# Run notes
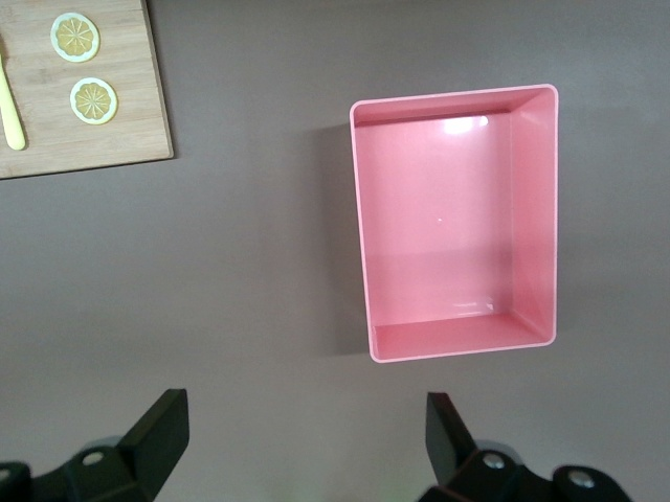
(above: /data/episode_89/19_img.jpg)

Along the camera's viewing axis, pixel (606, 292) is 60.9cm out.
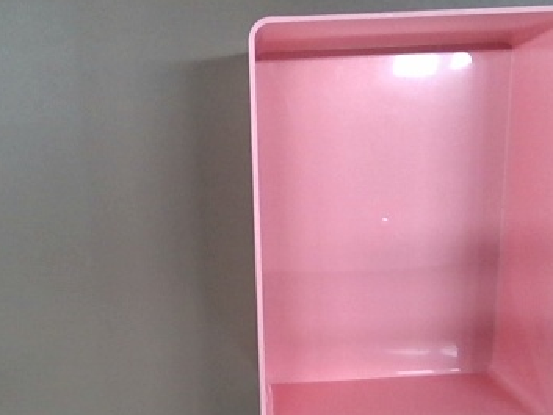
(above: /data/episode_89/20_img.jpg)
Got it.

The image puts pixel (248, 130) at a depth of 53.0cm.
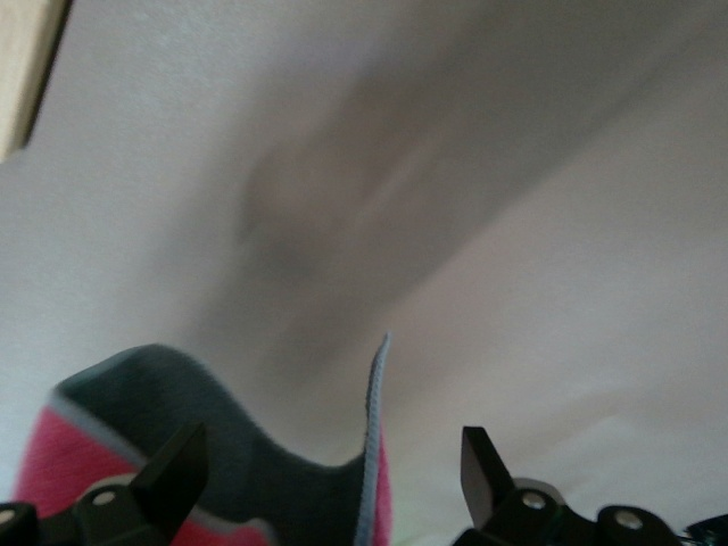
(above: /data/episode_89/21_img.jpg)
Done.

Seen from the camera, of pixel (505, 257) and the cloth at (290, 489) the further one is pixel (505, 257).
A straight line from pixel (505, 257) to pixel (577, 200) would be 5.9cm long.
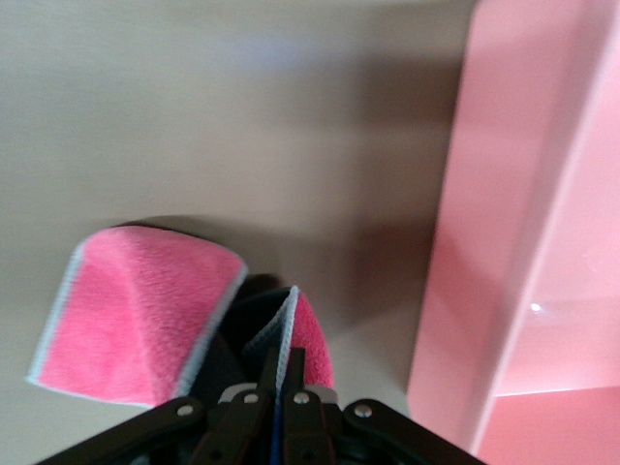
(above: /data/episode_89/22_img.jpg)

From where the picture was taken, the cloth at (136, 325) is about 17.9cm away.
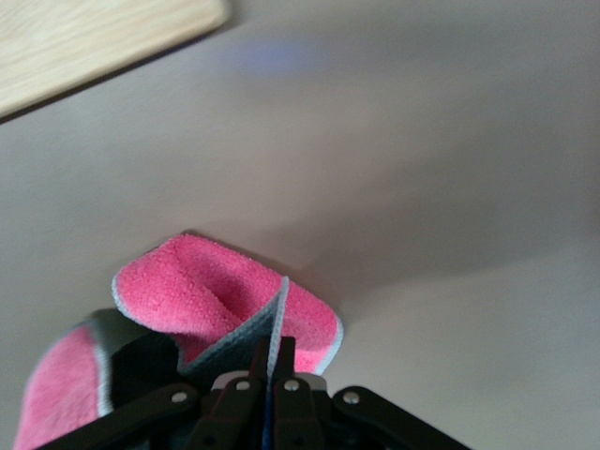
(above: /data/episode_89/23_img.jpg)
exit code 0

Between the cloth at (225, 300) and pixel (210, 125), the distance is 8.7cm.
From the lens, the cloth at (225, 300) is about 18.6cm away.
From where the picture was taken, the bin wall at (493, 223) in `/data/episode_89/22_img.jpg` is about 17.1cm away.
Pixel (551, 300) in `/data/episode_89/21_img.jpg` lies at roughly 33.6cm from the camera.
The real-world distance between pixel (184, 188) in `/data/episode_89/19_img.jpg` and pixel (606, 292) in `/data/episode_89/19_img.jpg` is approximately 64.3cm.
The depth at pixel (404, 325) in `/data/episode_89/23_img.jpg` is 22.0cm.
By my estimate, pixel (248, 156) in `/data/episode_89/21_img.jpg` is 26.1cm from the camera.
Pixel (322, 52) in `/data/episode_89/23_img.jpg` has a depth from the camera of 15.0cm.
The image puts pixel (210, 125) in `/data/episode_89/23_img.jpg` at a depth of 16.2cm.
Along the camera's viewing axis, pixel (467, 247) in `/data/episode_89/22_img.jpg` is 19.7cm out.
